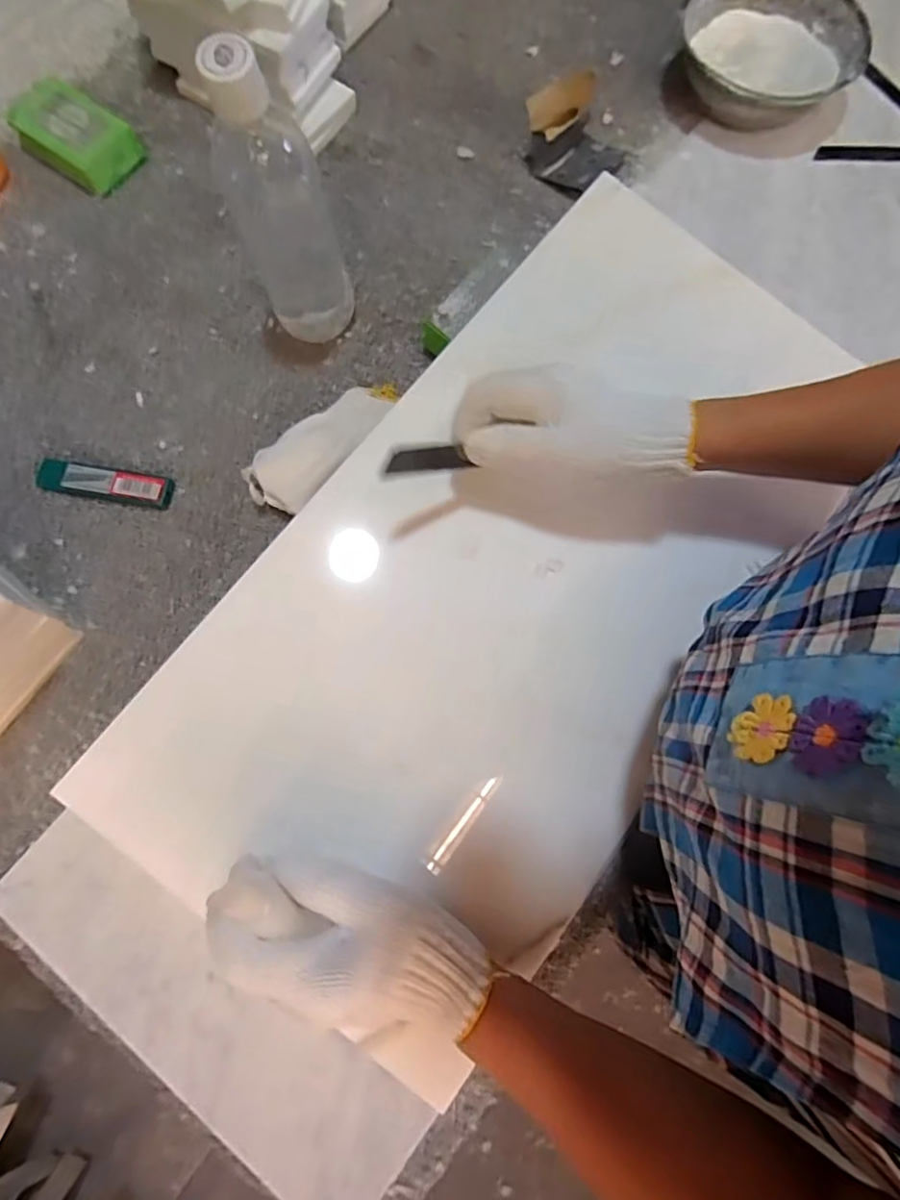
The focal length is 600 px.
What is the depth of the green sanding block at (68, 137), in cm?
52.3
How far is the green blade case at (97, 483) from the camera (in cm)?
45.8
